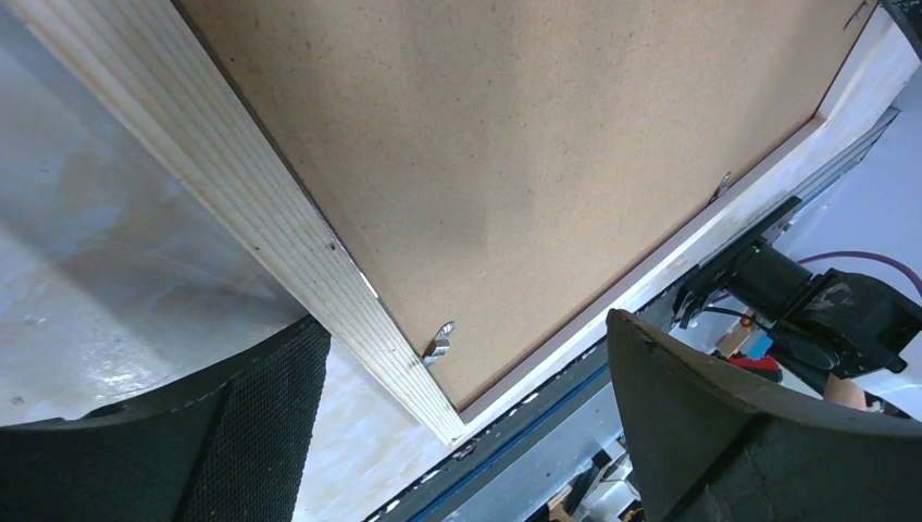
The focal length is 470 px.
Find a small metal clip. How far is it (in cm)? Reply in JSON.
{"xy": [438, 343], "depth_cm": 20.1}
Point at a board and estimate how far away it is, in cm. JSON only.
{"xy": [523, 141], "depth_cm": 15.2}
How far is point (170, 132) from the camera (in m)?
0.082
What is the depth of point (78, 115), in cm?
7.8
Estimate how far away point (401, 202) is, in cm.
13.5
